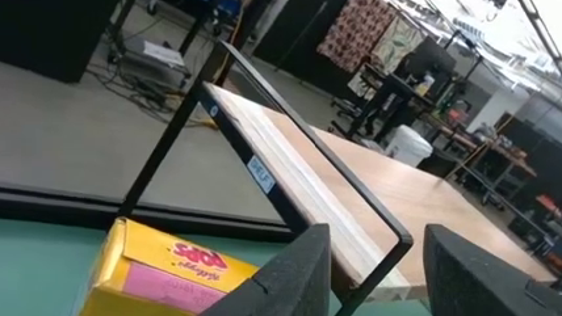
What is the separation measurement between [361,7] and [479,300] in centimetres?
518.8

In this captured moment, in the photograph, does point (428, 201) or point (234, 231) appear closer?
point (428, 201)

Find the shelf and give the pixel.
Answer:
[349,190]

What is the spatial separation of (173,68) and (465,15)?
9.967 feet

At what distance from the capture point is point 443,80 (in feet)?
13.744

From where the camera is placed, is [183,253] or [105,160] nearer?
[183,253]

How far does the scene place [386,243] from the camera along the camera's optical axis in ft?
0.825

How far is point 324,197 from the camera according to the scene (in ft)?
0.868

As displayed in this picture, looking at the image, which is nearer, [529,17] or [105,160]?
[105,160]

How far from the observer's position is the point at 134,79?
332.9 centimetres

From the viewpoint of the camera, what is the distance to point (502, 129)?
13.779ft

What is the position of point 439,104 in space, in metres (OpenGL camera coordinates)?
(1.744, 0.594, -4.508)

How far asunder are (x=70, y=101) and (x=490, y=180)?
3818 mm

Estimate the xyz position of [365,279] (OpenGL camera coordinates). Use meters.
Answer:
(0.039, -0.056, -0.191)

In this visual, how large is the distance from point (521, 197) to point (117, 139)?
3.758m

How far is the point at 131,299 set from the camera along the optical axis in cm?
15.9

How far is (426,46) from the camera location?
4153mm

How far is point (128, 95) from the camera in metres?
3.051
